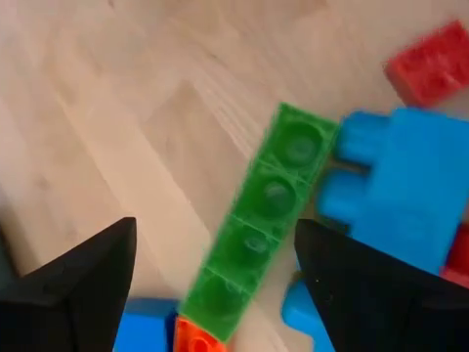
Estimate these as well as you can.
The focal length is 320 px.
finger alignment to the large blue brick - Right by 0.094m, up by 0.009m.
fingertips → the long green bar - 0.058m.
